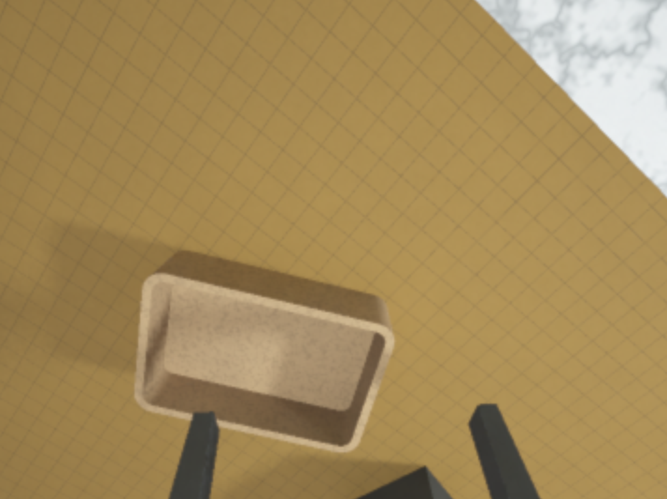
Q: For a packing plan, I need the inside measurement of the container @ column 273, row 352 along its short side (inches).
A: 2
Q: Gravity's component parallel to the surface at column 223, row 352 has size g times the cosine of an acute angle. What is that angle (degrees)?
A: 90
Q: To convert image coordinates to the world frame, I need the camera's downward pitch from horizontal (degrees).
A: 72
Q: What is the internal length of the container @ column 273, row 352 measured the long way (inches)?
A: 3
